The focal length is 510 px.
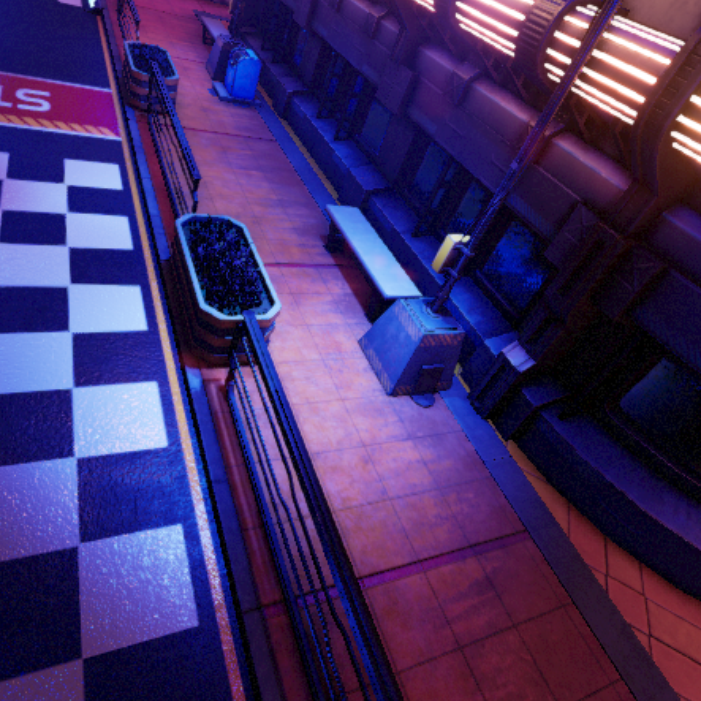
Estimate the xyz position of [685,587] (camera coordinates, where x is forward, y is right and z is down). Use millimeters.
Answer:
(6385, 3815, 2686)

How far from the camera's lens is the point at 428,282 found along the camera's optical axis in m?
8.55

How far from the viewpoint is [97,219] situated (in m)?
7.82

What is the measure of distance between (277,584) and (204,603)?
659 millimetres

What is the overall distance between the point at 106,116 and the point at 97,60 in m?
3.51

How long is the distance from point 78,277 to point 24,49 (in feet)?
29.7

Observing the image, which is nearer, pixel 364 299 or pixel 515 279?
pixel 515 279

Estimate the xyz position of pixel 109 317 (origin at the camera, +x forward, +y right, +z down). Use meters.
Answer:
(6.49, -3.22, -0.46)

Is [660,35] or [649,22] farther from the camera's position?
[649,22]

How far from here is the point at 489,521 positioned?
6148 mm

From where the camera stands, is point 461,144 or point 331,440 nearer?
point 331,440

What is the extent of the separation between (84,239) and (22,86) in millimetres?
5797

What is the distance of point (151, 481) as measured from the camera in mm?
5178

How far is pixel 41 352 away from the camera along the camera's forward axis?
575 centimetres

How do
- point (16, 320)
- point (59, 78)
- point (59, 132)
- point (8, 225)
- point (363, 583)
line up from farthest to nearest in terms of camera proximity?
point (59, 78)
point (59, 132)
point (8, 225)
point (16, 320)
point (363, 583)

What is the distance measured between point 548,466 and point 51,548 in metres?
5.73

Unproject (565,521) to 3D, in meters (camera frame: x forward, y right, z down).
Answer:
(6.56, 2.57, 2.04)

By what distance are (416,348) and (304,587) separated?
10.3 feet

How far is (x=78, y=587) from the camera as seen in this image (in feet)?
14.2

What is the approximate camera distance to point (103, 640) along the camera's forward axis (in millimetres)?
4146

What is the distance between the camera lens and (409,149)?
9464 millimetres

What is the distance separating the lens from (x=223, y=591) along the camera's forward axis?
15.5ft

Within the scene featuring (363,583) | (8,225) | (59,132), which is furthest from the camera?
(59,132)
